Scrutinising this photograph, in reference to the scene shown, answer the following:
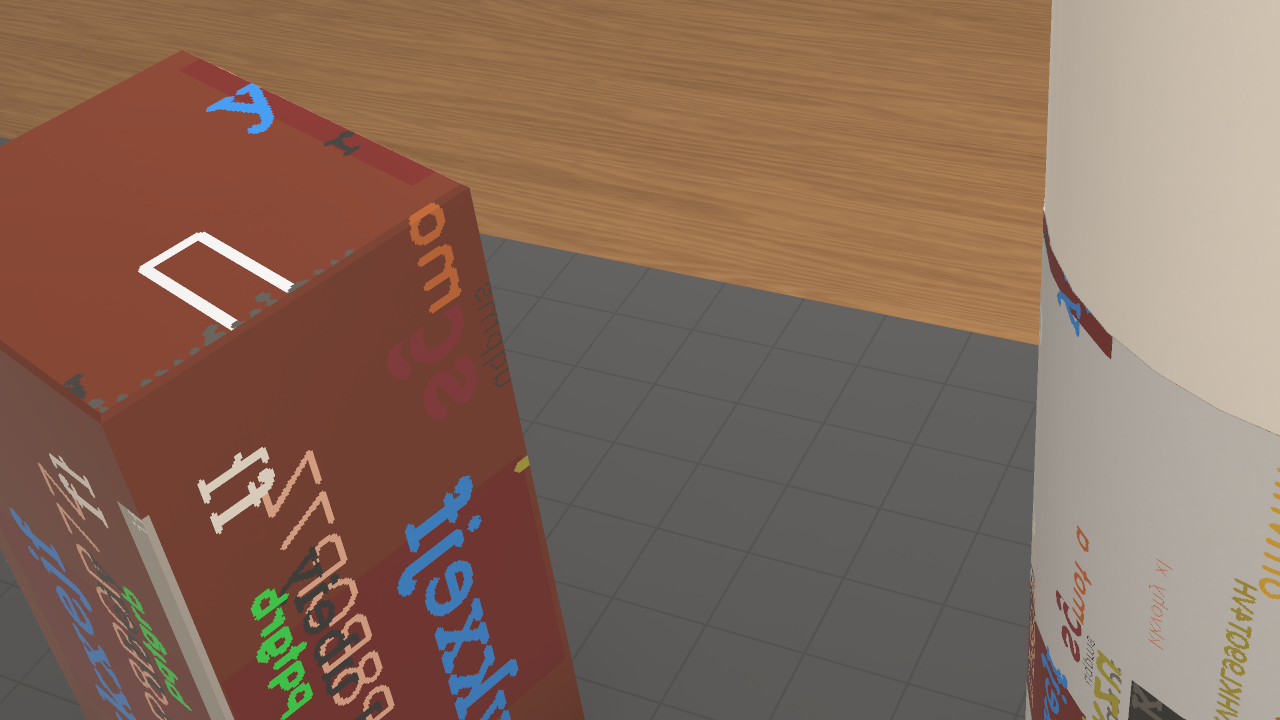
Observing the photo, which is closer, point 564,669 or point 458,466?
point 458,466

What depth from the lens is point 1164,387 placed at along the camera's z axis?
17.3 cm

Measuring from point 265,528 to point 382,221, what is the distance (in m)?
0.048

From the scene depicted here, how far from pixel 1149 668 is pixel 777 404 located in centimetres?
21.5

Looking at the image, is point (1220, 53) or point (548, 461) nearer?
point (1220, 53)

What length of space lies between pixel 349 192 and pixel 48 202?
0.048 meters

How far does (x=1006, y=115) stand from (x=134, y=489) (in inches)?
59.51

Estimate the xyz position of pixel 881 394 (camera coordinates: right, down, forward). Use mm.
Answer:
(57, 8, 409)

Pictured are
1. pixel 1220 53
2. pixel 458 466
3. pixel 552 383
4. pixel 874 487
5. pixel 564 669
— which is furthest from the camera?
pixel 552 383

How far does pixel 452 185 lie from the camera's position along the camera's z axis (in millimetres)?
256

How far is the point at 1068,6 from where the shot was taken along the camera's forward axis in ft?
0.556

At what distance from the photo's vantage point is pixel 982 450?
1.280 feet

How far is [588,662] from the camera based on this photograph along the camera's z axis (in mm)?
356

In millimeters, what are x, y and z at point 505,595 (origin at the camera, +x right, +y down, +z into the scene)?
(-23, 41, 301)

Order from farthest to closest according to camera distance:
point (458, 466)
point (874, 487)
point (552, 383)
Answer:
1. point (552, 383)
2. point (874, 487)
3. point (458, 466)

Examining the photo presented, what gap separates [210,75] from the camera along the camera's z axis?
0.291m

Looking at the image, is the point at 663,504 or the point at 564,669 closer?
the point at 564,669

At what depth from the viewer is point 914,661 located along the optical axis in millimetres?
346

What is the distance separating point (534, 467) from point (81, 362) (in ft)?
0.587

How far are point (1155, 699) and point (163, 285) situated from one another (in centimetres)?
14.3

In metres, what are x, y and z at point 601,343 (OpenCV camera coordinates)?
(-0.010, -0.004, 0.436)

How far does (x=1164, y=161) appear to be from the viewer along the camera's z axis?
0.521 ft

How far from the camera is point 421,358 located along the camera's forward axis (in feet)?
0.864
